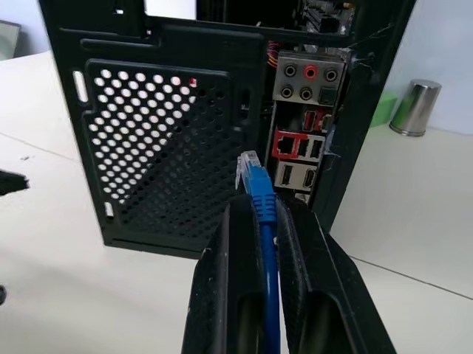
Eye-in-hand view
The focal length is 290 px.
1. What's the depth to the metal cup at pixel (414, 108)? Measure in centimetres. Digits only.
47.6
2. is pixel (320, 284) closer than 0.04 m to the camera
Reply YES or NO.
NO
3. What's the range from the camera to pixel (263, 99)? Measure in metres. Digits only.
0.176
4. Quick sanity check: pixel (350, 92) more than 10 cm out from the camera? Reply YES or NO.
YES
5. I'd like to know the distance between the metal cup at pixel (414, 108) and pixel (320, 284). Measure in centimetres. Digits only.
52.1
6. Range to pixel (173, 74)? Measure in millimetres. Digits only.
169
